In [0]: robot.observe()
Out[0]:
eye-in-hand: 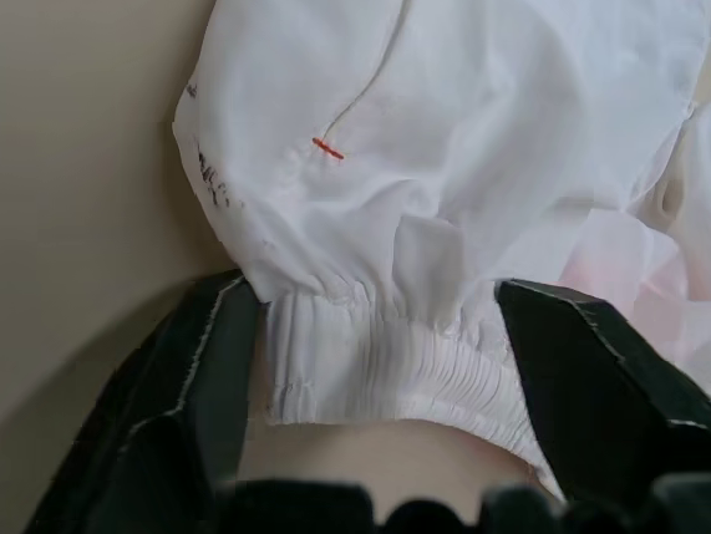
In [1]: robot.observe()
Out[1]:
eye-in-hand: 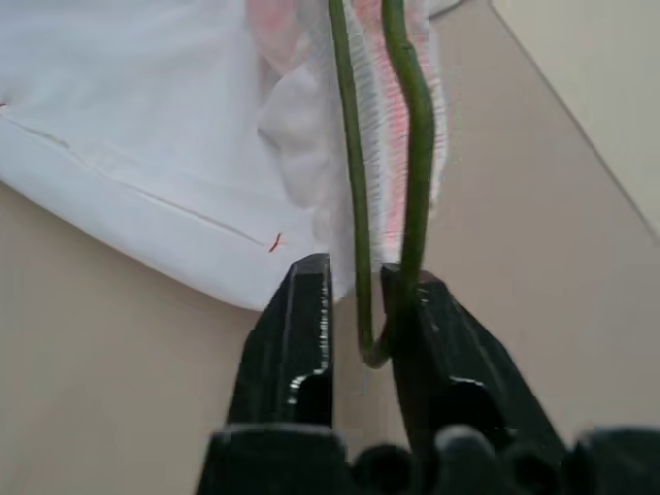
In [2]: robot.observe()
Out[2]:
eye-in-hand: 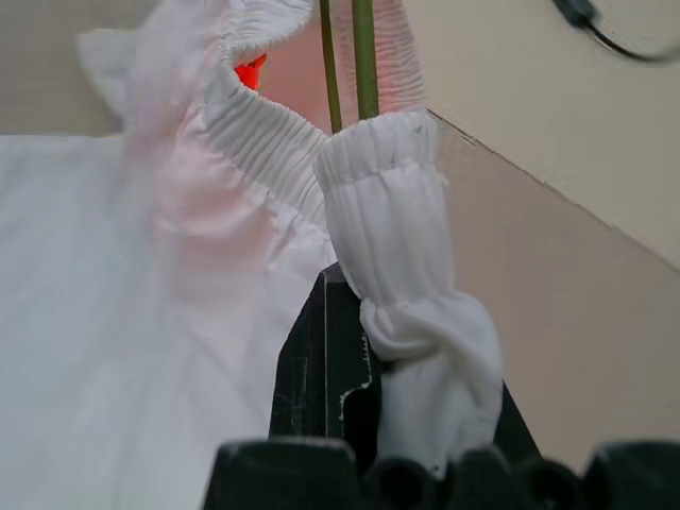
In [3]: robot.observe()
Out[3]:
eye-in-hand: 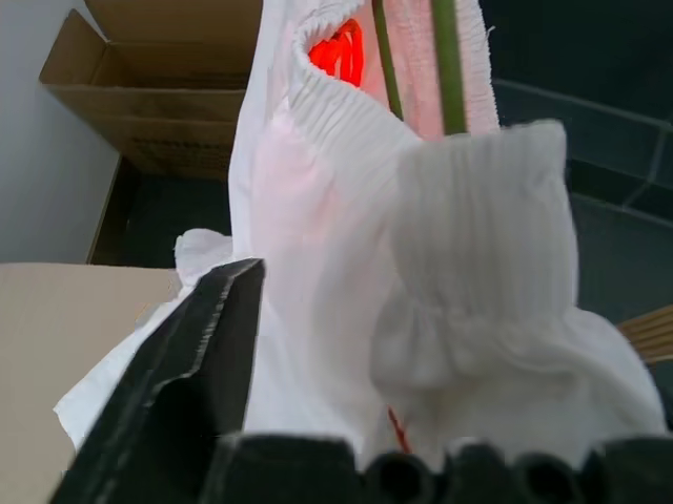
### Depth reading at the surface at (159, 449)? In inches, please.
2.4

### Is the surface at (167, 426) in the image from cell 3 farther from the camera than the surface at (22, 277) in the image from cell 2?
no

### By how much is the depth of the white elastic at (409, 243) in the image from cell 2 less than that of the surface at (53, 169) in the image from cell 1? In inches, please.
4.5

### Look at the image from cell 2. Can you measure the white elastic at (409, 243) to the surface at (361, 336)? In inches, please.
0.6

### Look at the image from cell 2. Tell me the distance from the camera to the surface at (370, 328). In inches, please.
2.5

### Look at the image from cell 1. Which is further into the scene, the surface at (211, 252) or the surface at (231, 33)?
surface at (231, 33)

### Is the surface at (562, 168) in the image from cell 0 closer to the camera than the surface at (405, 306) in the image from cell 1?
no

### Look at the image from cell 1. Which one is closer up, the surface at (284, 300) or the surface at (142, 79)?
surface at (284, 300)

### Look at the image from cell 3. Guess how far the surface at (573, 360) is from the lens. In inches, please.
3.2

